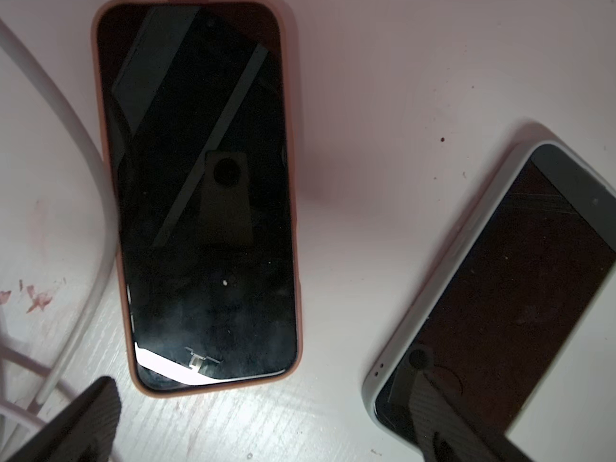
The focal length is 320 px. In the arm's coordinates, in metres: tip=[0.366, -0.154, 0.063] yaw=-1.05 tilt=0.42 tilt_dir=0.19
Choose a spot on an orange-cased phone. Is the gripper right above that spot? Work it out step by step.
Orange-cased phone: at (204, 202)
Where the gripper would land: (252, 325)
Error right in the picture: about -0.019 m
Error up in the picture: about 0.050 m
Picture right, in the arm's axes = (cos(yaw), sin(yaw)) = (cos(-1.05), sin(-1.05)) = (0.498, -0.867)
Picture up, in the arm's axes = (-sin(yaw), cos(yaw)) = (0.867, 0.498)
Move = error right * picture right + error up * picture up = -0.019 * (0.498, -0.867) + 0.050 * (0.867, 0.498) = (0.034, 0.041) m
Goal = tip + move = (0.366, -0.154) + (0.034, 0.041) = (0.400, -0.113) m
Length of the move = sqrt(0.034^2 + 0.041^2) = 0.053 m
Lined up (within 0.02 m)? 0.053 >= 0.02, so no
